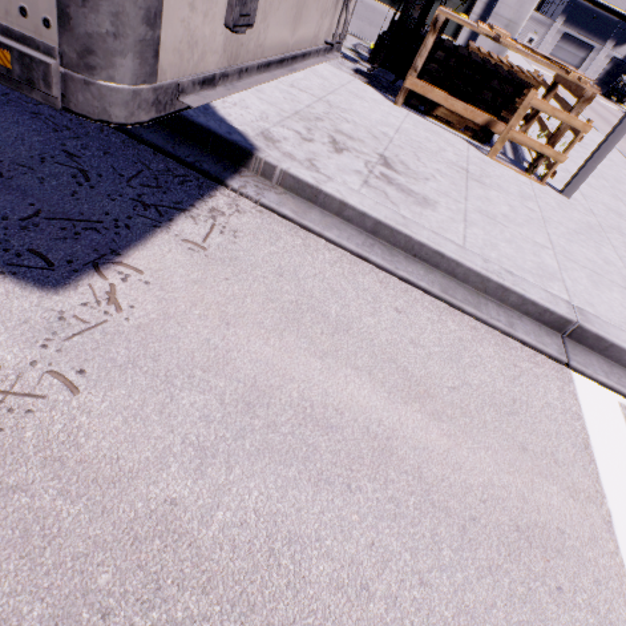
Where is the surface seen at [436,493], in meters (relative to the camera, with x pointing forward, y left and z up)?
(2.50, -0.71, -1.04)

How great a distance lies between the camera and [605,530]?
2.79 meters

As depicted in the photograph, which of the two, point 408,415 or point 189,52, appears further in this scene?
point 408,415

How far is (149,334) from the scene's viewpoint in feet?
8.28

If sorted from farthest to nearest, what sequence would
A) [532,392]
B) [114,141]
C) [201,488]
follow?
[114,141], [532,392], [201,488]

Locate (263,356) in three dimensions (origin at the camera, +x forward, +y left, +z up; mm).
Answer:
(2735, 318, -279)

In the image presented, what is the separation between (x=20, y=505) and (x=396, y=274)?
3.23 meters

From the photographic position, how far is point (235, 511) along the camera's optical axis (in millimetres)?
2012

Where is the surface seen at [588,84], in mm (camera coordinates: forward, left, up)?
(6786, -4403, 3669)

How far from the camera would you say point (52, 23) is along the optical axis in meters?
1.06

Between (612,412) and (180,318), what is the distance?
3.73 meters

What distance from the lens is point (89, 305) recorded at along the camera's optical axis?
2507 millimetres

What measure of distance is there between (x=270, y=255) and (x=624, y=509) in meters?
3.14

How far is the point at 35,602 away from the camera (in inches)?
60.3

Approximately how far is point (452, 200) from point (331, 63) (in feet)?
18.9

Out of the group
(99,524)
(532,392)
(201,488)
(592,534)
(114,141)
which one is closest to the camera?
(99,524)

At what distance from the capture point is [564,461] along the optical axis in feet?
10.2

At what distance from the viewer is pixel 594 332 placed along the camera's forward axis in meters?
4.19

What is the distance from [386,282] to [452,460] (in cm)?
171

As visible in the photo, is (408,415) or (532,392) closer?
(408,415)

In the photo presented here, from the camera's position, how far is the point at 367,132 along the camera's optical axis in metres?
6.07

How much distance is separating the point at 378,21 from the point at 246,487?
14.7 meters

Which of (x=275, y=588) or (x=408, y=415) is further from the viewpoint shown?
(x=408, y=415)
